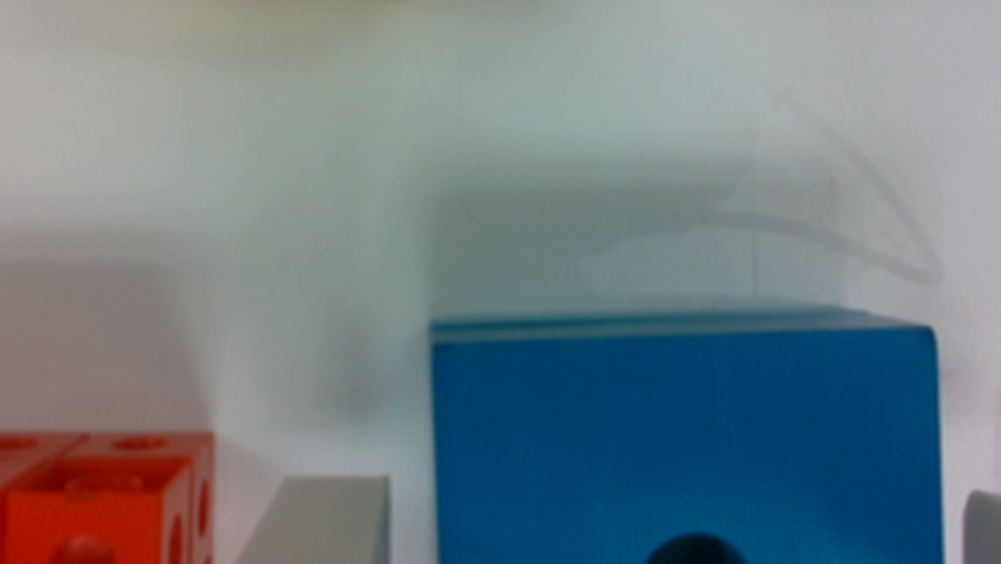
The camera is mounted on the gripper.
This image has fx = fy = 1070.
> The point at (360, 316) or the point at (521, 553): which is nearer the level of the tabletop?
point at (360, 316)
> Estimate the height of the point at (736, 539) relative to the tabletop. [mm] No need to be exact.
30
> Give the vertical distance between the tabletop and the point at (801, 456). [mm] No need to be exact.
30
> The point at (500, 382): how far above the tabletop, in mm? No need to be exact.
30
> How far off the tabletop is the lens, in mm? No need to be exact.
166
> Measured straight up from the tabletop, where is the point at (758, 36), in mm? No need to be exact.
0
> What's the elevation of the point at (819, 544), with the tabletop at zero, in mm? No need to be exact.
30
